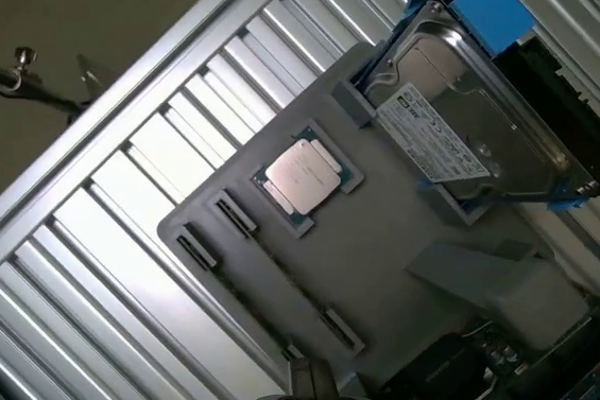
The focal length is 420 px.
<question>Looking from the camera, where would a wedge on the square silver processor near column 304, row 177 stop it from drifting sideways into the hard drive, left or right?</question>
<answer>Right</answer>
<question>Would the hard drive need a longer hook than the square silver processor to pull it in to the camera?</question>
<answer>No</answer>
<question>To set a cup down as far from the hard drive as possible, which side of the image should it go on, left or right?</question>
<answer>Left</answer>
